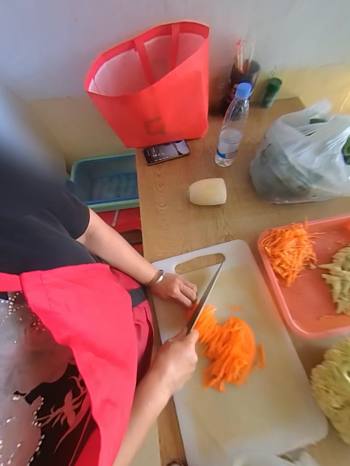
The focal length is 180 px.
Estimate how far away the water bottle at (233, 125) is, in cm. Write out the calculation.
Endpoints: (245, 82), (222, 166)
Actual size ≈ 26.8 cm
Apparent size = sqrt((245 - 222)^2 + (166 - 82)^2) = 87 px
Depth = focal length * actual size / apparent size = 180 * 26.8 / 87 = 55.4 cm
